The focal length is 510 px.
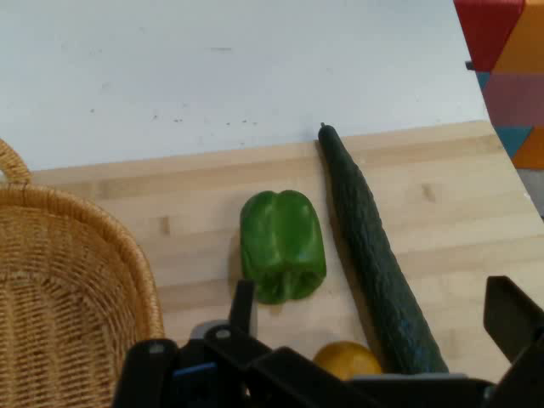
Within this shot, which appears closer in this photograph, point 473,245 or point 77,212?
point 77,212

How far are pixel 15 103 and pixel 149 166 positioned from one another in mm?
189

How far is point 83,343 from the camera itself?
1.288ft

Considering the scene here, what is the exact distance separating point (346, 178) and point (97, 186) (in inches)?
9.13

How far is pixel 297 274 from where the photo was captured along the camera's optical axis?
0.395 meters

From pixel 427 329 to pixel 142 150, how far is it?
1.072 feet

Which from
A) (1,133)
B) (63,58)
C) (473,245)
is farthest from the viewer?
(63,58)

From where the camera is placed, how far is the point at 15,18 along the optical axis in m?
0.654

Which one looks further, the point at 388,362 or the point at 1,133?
the point at 1,133

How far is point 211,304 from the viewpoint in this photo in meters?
0.424

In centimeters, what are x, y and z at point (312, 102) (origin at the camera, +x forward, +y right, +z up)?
(57.8, 4.5, 11.4)

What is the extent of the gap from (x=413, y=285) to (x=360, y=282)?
0.051m

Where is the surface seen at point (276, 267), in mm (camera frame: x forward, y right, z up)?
(380, 3, -47)

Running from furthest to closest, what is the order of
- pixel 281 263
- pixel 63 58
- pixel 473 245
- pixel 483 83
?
pixel 483 83 → pixel 63 58 → pixel 473 245 → pixel 281 263

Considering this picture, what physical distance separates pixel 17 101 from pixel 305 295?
38.8cm

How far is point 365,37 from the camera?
64.2 centimetres

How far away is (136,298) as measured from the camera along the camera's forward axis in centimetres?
36.2

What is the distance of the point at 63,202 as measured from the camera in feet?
1.267

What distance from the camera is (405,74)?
23.84 inches

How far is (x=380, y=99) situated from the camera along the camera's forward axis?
582mm

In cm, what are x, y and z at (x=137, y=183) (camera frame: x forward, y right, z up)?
(48.9, -12.8, 1.9)

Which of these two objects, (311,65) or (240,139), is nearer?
(240,139)
